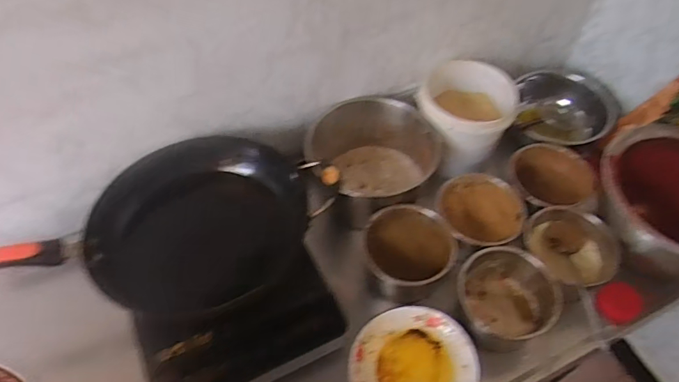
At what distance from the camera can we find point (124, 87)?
2.427 ft

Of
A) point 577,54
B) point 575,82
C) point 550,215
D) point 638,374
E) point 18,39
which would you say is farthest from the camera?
point 638,374

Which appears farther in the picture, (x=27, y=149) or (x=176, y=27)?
(x=27, y=149)

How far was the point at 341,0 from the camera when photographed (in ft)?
2.52

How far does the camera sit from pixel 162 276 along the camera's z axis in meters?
0.75

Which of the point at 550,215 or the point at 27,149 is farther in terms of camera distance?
the point at 550,215

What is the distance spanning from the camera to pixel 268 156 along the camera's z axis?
822 millimetres

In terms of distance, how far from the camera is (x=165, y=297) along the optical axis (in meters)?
0.74

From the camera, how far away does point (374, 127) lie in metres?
0.95

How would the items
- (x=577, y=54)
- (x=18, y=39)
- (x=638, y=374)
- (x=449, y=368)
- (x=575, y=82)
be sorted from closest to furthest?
(x=18, y=39) → (x=449, y=368) → (x=575, y=82) → (x=577, y=54) → (x=638, y=374)

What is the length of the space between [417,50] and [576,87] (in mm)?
387

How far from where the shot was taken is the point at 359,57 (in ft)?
2.84

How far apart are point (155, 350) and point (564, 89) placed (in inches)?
36.67

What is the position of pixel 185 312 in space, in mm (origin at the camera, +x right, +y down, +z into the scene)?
(-223, 178, 734)

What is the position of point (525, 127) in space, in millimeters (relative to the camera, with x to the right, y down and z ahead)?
(394, -134, 1003)

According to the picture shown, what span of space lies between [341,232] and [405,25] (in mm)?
440

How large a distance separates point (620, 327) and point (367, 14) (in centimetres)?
68.1

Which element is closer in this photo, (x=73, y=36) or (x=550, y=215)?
(x=73, y=36)

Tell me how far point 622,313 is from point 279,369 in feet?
1.89

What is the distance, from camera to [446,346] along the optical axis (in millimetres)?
751

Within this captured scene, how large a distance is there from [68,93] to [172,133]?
0.508 ft

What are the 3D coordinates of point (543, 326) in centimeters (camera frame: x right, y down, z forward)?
(32.4, 21.6, 74.7)

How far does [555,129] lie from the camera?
110.2 cm
